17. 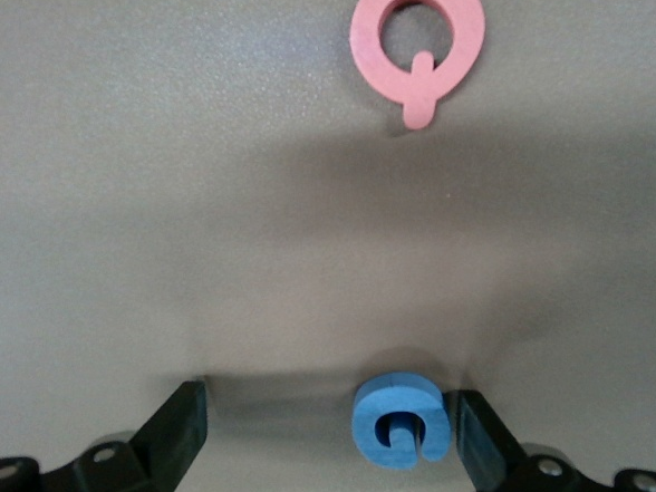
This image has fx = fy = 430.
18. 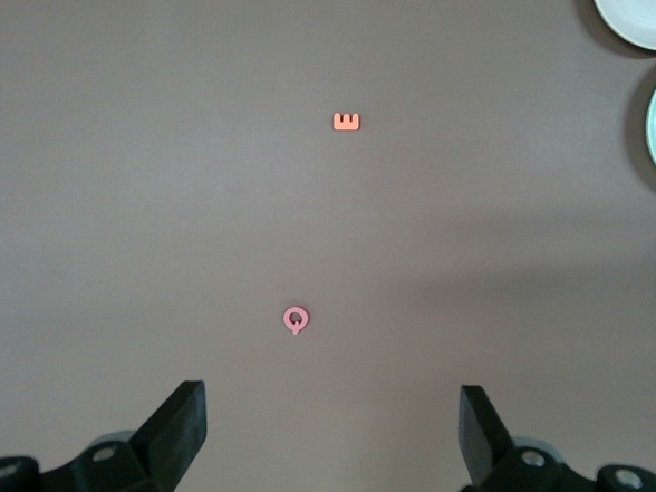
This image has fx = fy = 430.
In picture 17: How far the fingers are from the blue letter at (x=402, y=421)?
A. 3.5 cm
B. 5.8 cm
A

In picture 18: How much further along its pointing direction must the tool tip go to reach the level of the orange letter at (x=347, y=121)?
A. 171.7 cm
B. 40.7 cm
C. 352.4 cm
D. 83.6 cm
B

